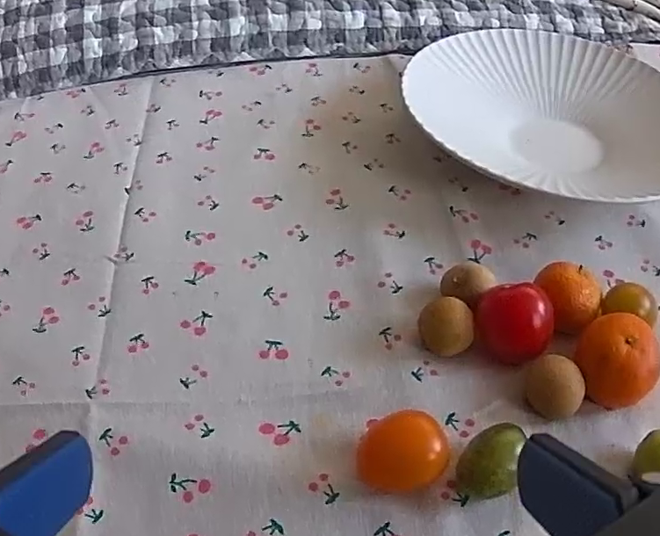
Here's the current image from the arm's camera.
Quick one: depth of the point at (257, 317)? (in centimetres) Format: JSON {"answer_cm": 33.4}
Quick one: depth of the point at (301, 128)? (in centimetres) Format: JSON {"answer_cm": 45.1}
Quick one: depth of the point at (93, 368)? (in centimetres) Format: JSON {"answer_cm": 30.8}
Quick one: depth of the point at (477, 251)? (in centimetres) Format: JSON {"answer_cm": 36.2}
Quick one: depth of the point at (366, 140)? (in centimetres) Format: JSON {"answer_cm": 43.6}
